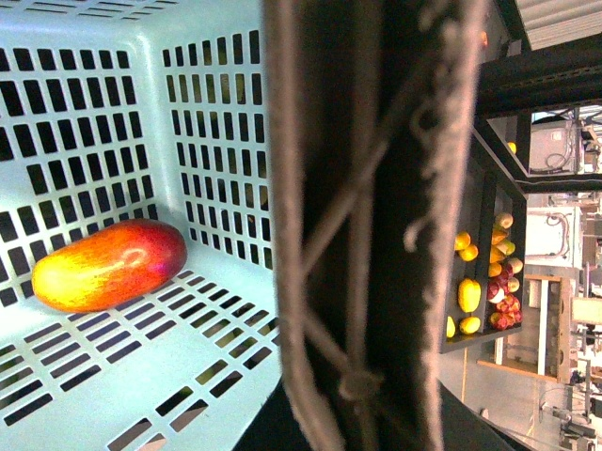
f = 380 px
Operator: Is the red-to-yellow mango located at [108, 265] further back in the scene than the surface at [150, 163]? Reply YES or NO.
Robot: NO
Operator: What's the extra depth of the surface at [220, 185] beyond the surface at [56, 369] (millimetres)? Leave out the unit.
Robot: 59
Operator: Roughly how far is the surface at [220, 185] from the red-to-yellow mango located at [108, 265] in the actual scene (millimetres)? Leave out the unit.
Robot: 103
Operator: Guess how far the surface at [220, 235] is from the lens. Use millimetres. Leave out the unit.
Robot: 329
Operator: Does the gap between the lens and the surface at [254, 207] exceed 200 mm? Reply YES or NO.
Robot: YES
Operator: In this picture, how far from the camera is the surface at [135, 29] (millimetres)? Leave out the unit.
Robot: 282
